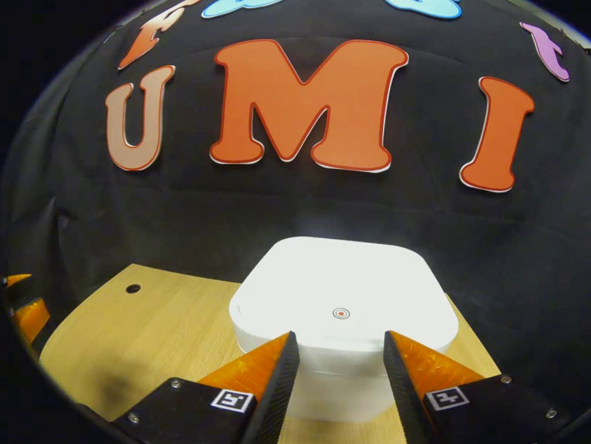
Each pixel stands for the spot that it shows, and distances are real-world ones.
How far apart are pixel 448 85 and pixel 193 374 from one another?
0.771 meters

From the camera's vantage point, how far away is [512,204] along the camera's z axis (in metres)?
0.372

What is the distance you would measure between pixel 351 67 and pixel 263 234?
1.383 feet

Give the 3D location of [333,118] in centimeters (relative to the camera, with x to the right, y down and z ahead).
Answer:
(5.7, -19.9, 35.8)

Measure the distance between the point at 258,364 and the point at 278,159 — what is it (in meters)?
0.384

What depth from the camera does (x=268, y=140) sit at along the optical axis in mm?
401

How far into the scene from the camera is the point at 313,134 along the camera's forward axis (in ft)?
1.247

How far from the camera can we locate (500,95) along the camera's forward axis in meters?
0.256

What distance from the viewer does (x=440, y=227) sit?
17.40 inches

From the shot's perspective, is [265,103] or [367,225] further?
[367,225]

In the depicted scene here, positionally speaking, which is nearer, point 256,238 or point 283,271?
point 283,271

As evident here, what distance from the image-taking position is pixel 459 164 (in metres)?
0.361

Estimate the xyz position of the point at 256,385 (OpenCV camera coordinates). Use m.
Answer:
(-0.022, 0.083, 0.082)

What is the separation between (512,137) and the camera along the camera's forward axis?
294 millimetres

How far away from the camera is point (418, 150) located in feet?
1.197

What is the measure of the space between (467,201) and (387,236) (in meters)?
0.201

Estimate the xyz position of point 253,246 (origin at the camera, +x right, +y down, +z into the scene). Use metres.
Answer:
(-0.100, 0.063, 0.549)

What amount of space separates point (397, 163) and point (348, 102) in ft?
0.506

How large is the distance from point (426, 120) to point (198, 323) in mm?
680

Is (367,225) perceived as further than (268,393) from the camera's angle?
Yes

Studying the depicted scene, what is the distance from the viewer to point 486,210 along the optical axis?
397mm

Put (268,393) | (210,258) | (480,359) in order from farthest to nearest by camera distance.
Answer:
1. (210,258)
2. (480,359)
3. (268,393)

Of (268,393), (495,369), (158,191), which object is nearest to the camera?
(268,393)
